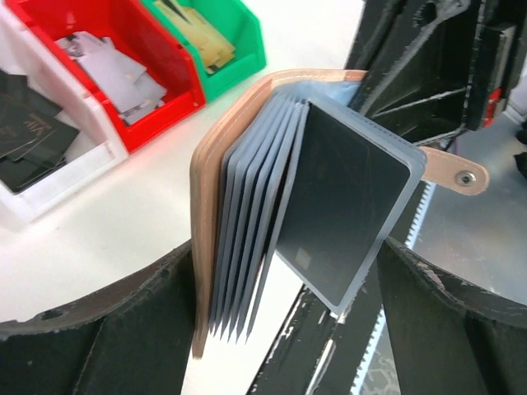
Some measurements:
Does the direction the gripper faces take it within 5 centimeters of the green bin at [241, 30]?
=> no
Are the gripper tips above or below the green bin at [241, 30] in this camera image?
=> below
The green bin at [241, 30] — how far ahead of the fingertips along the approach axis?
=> 41.6 centimeters
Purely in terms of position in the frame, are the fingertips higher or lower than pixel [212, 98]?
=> lower
